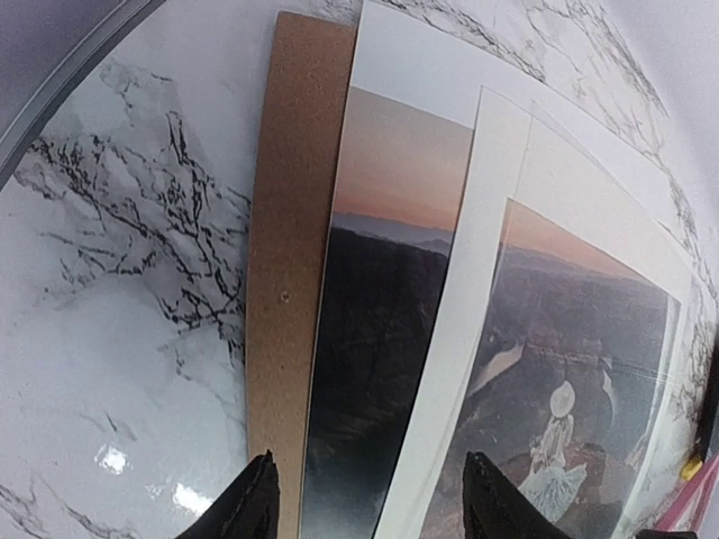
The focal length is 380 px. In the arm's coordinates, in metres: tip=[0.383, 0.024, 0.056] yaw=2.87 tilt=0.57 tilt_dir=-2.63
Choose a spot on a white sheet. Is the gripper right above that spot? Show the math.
White sheet: at (455, 338)
Where the gripper would land: (318, 413)
Gap right in the image ≈ 0.062 m
Gap up in the image ≈ 0.023 m
Image right, in the arm's axes = (cos(yaw), sin(yaw)) = (cos(2.87), sin(2.87)) = (-0.963, 0.268)
Image up, in the arm's axes = (-sin(yaw), cos(yaw)) = (-0.268, -0.963)
Move = gap right × image right + gap up × image up = 0.062 × (-0.963, 0.268) + 0.023 × (-0.268, -0.963) = (-0.066, -0.006) m
Goal = tip + move = (0.383, 0.024) + (-0.066, -0.006) = (0.317, 0.018) m
Distance to move = √((-0.066)² + (-0.006)²) = 0.066 m
Lined up (within 0.02 m)? 0.066 ≥ 0.02, so no
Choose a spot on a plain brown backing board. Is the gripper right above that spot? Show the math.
Plain brown backing board: at (287, 248)
Where the gripper would land: (318, 413)
Gap right in the image ≈ -0.009 m
Gap up in the image ≈ 0.062 m
Image right, in the arm's axes = (cos(yaw), sin(yaw)) = (cos(2.87), sin(2.87)) = (-0.963, 0.268)
Image up, in the arm's axes = (-sin(yaw), cos(yaw)) = (-0.268, -0.963)
Move = gap right × image right + gap up × image up = -0.009 × (-0.963, 0.268) + 0.062 × (-0.268, -0.963) = (-0.008, -0.062) m
Goal = tip + move = (0.383, 0.024) + (-0.008, -0.062) = (0.375, -0.038) m
Distance to move = √((-0.008)² + (-0.062)²) = 0.063 m
Lined up (within 0.02 m)? 0.063 ≥ 0.02, so no
